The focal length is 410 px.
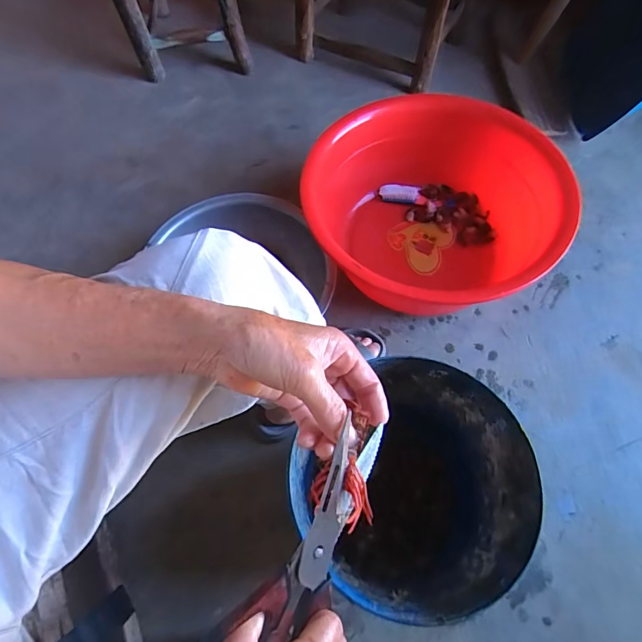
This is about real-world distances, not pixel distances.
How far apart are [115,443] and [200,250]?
155 millimetres

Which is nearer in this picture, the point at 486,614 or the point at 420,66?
the point at 486,614

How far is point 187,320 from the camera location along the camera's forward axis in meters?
0.26

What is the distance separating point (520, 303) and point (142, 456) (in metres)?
0.72

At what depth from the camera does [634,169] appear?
932 mm

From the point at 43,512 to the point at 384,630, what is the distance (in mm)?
493

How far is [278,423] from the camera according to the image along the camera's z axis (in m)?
0.69

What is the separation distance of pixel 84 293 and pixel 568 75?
48.98 inches

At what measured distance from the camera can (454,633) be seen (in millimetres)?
581

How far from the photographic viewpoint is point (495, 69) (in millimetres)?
1082

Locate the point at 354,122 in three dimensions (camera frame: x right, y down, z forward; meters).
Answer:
(0.065, -0.380, 0.792)

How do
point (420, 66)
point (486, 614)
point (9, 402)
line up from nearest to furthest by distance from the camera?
point (9, 402) → point (486, 614) → point (420, 66)

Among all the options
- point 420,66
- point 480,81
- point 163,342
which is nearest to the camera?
point 163,342

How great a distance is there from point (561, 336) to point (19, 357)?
81.1cm

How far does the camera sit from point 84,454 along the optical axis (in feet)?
1.02

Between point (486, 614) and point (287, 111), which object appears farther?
point (287, 111)

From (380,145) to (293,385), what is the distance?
72.9 cm

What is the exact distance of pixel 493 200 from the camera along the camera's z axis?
85.3cm

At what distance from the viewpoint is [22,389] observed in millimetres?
297

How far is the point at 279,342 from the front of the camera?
259 mm

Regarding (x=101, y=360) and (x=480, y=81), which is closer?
(x=101, y=360)

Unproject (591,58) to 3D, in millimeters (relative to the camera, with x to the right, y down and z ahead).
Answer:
(661, -643, 1012)

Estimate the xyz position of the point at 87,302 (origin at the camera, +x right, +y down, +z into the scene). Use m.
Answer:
(-0.149, -0.012, 0.264)
